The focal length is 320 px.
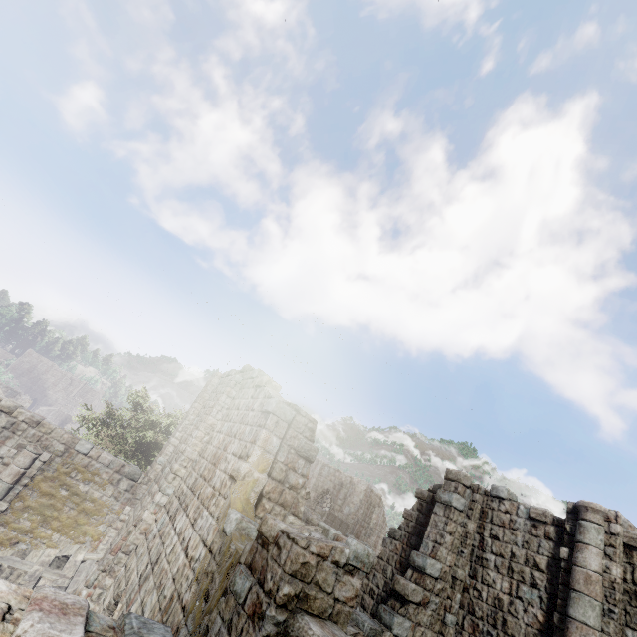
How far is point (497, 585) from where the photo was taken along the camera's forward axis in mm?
10453

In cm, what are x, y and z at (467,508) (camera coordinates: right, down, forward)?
(581, 740, 1244)

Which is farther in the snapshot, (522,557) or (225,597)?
(522,557)

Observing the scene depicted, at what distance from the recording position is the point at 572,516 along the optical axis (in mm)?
9875

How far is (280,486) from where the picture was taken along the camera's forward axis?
9.00m

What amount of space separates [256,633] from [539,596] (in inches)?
403

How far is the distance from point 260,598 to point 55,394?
310 ft

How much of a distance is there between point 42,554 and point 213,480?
10218mm

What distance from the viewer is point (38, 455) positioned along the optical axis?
44.6 ft

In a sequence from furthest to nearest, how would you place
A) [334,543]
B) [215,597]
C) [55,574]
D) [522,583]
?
1. [55,574]
2. [522,583]
3. [215,597]
4. [334,543]

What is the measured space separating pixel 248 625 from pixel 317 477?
2730 centimetres

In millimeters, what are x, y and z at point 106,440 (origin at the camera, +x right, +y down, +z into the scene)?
(-13156, 7549, 19719)

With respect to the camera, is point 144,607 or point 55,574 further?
point 55,574

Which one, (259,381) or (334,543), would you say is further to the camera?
(259,381)

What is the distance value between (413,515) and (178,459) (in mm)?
10399

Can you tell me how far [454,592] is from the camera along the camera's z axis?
1099cm

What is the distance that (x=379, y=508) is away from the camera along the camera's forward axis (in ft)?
98.8

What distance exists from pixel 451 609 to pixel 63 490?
1620cm

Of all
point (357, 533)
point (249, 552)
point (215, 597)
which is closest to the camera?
point (249, 552)

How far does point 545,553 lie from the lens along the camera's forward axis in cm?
1002

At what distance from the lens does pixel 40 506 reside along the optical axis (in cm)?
1350

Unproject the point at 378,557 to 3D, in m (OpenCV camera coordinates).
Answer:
(2.70, 10.74, 14.29)

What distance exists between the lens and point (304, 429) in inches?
384
